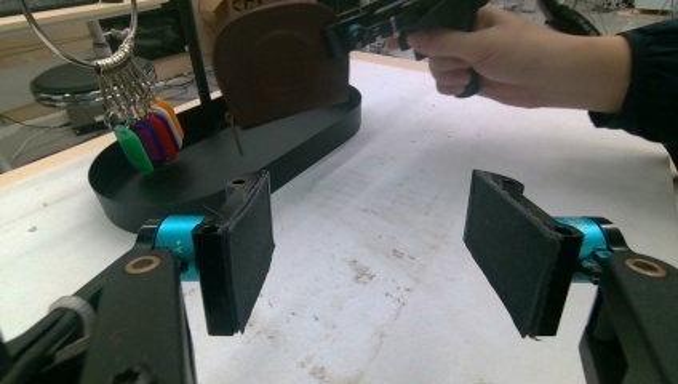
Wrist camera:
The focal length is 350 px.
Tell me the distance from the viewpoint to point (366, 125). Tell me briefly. Roughly 40.7 cm from the viewpoint.
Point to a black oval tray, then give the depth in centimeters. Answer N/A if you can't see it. (199, 165), 34.1 cm
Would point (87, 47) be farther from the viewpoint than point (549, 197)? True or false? True.
